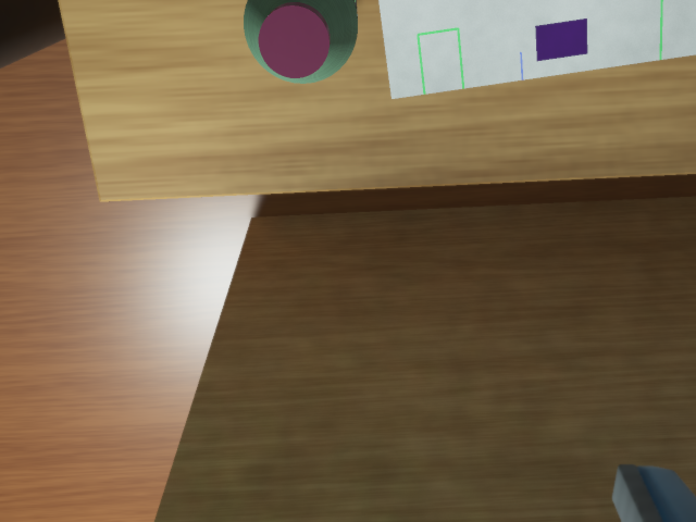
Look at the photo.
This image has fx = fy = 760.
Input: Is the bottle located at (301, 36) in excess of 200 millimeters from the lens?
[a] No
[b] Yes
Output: b
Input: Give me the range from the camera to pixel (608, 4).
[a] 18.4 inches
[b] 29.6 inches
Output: a
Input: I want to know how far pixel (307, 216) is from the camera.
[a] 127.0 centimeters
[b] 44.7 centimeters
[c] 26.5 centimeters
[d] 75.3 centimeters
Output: a
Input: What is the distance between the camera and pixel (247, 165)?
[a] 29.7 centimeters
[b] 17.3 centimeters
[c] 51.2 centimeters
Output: c
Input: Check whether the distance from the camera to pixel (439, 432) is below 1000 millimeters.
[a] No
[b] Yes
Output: b
